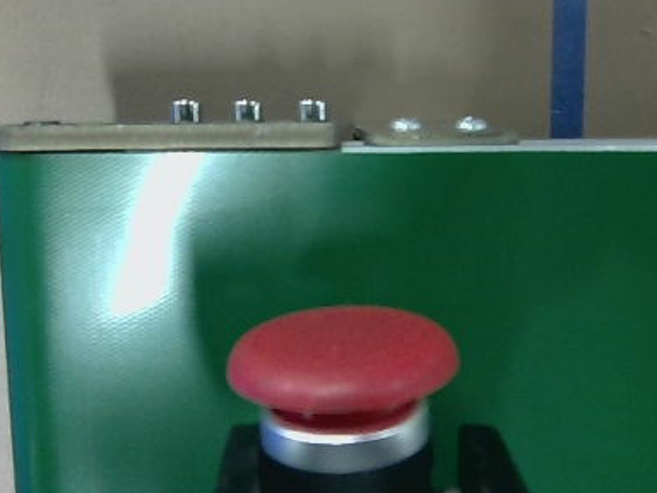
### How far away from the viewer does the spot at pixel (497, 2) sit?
~23 cm

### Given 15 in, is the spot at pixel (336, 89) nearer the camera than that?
yes

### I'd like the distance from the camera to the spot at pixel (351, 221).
~18 cm

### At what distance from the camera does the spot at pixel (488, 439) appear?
~15 cm

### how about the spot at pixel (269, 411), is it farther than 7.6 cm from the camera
yes

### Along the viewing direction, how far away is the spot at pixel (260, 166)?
~17 cm

